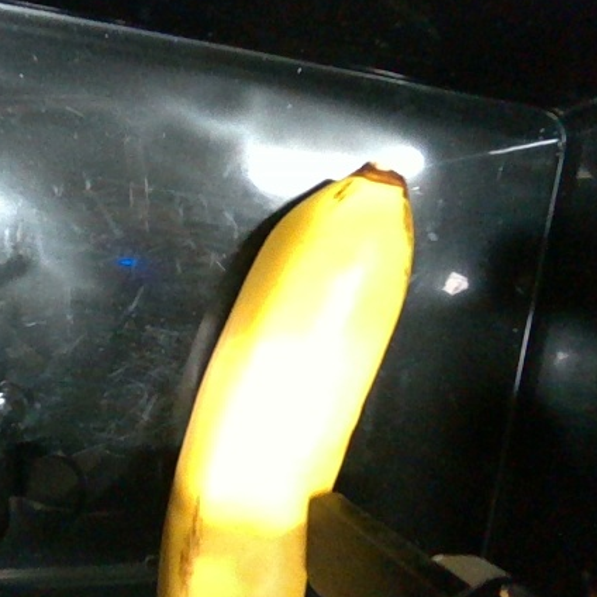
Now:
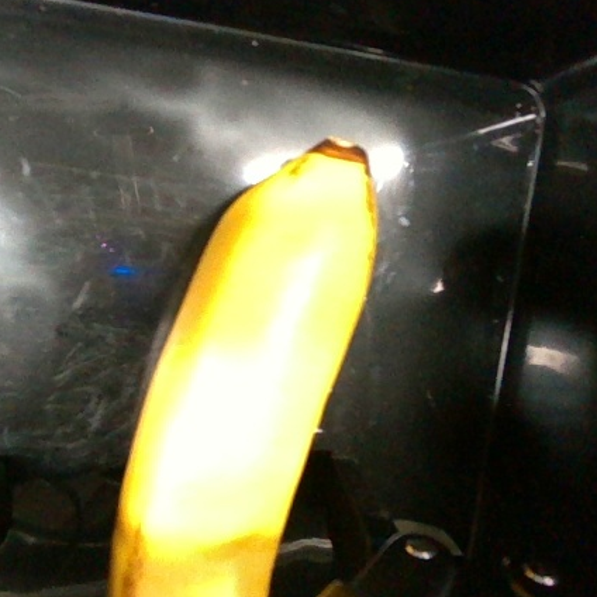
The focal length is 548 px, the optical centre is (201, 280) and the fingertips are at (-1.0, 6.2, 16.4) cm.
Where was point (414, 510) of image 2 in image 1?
[433, 507]
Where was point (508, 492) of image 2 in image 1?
[525, 488]
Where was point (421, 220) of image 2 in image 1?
[448, 234]
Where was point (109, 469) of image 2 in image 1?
[156, 460]
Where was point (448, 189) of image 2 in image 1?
[473, 204]
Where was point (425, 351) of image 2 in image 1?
[448, 354]
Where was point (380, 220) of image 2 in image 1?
[415, 238]
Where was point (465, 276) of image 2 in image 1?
[487, 286]
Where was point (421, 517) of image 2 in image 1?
[439, 514]
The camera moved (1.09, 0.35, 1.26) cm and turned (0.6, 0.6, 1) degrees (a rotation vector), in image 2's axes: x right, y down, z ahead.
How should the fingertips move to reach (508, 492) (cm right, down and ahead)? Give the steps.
Match in image 1: (525, 488)
Lens distortion: small
With the camera's turn undone = (525, 488) rotated by (-0.6, -0.6, -1) degrees = (522, 488)
Disparity in x = 522 - 508 = 14 px
Pixels from centre = 522 - 201 = 321 px
Depth = (focal length * move right - pixels from centre * move ahead) / disparity = (548 * 1.09 - 321 * 1.26) / 14 = (597.32 - 404.46) / 14 = 192.86 / 14 = 13.8 cm
Right of the camera = (x - centre x) * depth / focal length = (508 - 201) * 13.8 / 548 = 7.7 cm
Down from the camera = (y - centre y) * depth / focal length = (492 - 280) * 13.8 / 548 = 5.3 cm
From the fingertips = (right, down, depth) - fingertips = (7.7, 5.3, 13.8) - (-1.0, 6.2, 16.4) = (8.7, -0.9, -2.6) cm
Between the fingers? no
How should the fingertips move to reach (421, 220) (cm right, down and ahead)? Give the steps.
Match in image 1: (448, 234)
Lens distortion: small
With the camera's turn undone = (448, 234) rotated by (-0.6, -0.6, -1) degrees = (440, 236)
Disparity in x = 440 - 421 = 19 px
Pixels from centre = 440 - 201 = 239 px
Depth = (focal length * move right - pixels from centre * move ahead) / disparity = (548 * 1.09 - 239 * 1.26) / 19 = (597.32 - 301.14) / 19 = 296.18 / 19 = 15.6 cm
Right of the camera = (x - centre x) * depth / focal length = (421 - 201) * 15.6 / 548 = 6.3 cm
Down from the camera = (y - centre y) * depth / focal length = (220 - 280) * 15.6 / 548 = -1.7 cm
From the fingertips = (right, down, depth) - fingertips = (6.3, -1.7, 15.6) - (-1.0, 6.2, 16.4) = (7.3, -7.9, -0.8) cm
Between the fingers? no
